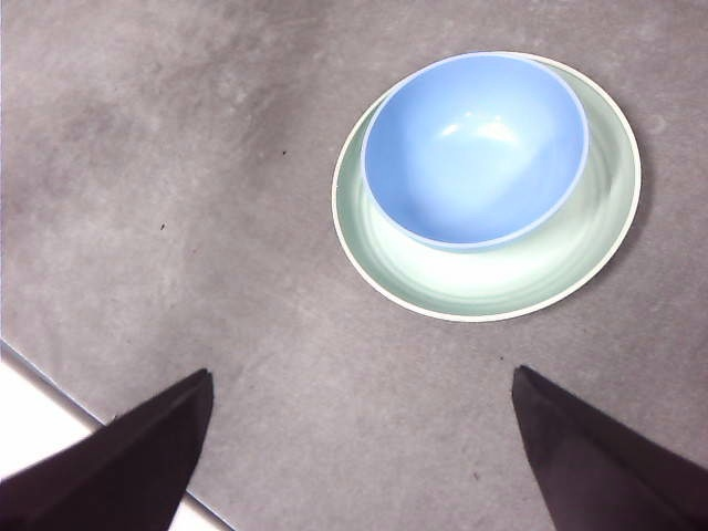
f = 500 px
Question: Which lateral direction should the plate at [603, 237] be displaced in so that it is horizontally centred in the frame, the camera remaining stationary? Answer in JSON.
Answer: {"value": "left"}

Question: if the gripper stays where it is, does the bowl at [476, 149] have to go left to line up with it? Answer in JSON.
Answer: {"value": true}

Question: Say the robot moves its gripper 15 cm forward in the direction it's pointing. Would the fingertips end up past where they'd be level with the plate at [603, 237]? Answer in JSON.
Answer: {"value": false}

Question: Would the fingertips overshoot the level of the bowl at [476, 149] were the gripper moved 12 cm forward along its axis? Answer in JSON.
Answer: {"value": false}

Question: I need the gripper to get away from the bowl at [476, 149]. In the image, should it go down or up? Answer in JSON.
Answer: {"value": "down"}

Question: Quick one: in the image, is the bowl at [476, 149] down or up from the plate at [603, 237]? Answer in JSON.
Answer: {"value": "up"}

